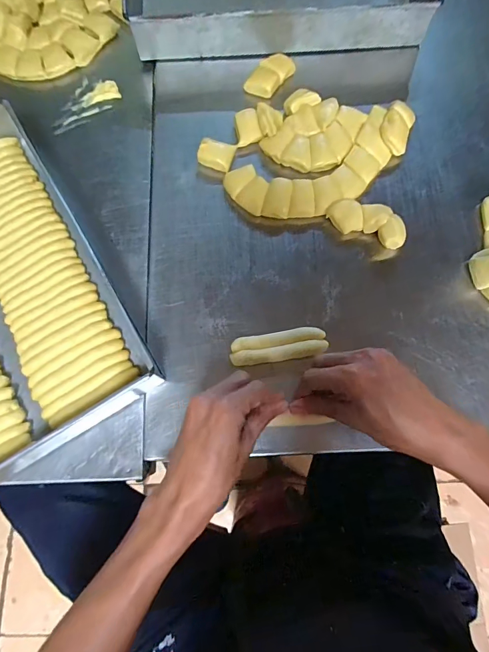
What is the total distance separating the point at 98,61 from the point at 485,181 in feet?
1.82

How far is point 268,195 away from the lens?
1.505ft

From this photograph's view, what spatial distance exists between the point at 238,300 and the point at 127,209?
0.628 ft

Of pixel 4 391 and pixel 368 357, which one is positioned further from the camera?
pixel 4 391

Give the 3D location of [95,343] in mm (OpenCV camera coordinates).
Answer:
(-165, 20, 418)

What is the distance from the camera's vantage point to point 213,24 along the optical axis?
496mm

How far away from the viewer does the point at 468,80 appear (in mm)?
515

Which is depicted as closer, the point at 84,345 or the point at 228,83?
the point at 84,345

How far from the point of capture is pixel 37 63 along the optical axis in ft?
1.78

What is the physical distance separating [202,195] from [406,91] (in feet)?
1.04

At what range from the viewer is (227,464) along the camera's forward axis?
31.0 centimetres

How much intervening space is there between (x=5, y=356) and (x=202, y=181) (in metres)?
0.31

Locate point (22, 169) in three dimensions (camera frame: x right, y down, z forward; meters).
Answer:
(-0.290, -0.205, 0.491)

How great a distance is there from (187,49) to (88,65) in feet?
0.48

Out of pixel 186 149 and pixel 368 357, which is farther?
pixel 186 149

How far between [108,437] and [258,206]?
319mm

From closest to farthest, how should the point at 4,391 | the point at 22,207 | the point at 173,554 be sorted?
1. the point at 173,554
2. the point at 4,391
3. the point at 22,207

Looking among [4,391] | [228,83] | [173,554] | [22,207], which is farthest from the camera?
[228,83]

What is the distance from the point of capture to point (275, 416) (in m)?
0.36

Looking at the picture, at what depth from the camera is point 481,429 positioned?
0.31 m

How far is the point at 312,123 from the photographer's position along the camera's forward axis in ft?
1.58

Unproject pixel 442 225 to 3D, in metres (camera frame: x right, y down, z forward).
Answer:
(0.240, -0.122, 0.457)

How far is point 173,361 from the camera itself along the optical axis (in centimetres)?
42.1
